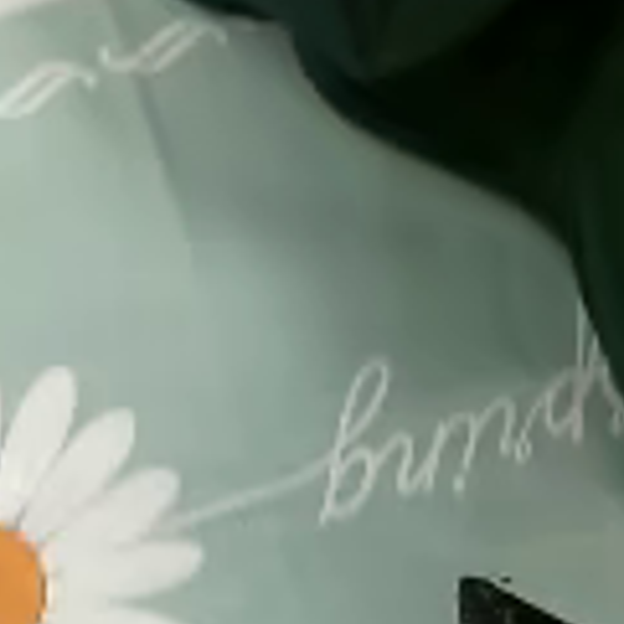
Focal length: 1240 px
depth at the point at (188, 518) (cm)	32.4
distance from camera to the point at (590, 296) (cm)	33.6
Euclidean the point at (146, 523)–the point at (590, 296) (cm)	13.2
